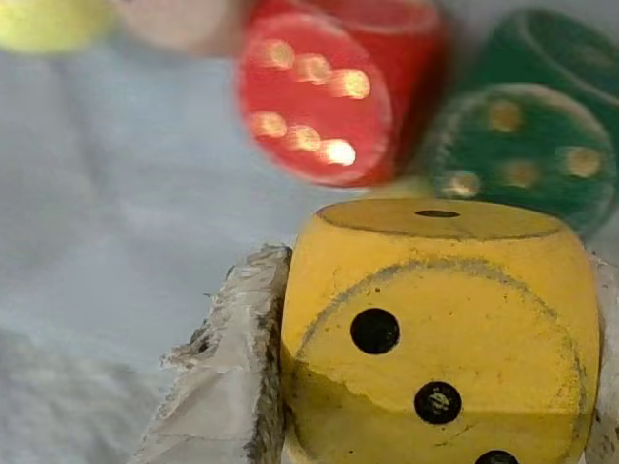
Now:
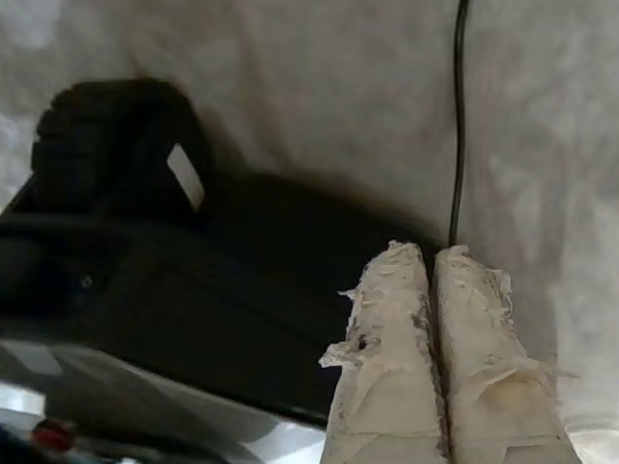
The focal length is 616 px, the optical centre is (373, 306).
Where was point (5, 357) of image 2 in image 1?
out of view
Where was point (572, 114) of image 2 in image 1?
out of view
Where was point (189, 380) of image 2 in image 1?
out of view
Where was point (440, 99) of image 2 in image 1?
out of view
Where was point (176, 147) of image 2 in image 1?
out of view
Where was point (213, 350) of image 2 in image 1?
out of view
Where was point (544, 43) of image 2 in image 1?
out of view
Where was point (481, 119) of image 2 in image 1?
out of view
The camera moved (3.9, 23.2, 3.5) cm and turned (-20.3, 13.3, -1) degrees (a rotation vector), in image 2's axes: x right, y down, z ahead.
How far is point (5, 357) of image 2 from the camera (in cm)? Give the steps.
Match in image 1: out of view, so can't triangulate
Estimated depth ≈ 30.9 cm
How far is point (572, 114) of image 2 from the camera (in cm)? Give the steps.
Match in image 1: out of view, so can't triangulate
Estimated depth ≈ 39.9 cm
